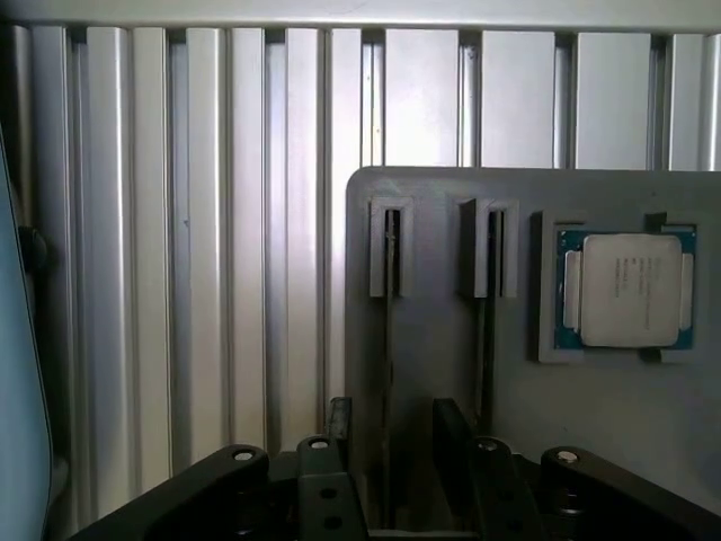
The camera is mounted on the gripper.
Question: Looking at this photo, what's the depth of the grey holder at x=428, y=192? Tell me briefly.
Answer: Its depth is about 6.9 inches.

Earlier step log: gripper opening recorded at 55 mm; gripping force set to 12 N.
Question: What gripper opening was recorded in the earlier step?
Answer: 55 mm

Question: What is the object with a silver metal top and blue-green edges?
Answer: A computer processor (CPU)

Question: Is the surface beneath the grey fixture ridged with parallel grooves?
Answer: Yes, it is.

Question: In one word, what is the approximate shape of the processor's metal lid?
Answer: Square

